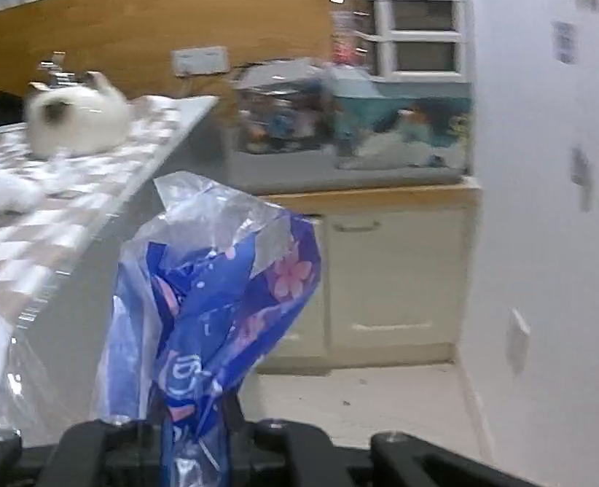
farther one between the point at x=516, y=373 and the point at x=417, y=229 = point at x=417, y=229
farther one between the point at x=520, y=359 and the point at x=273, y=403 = point at x=273, y=403
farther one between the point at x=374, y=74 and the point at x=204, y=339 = point at x=374, y=74
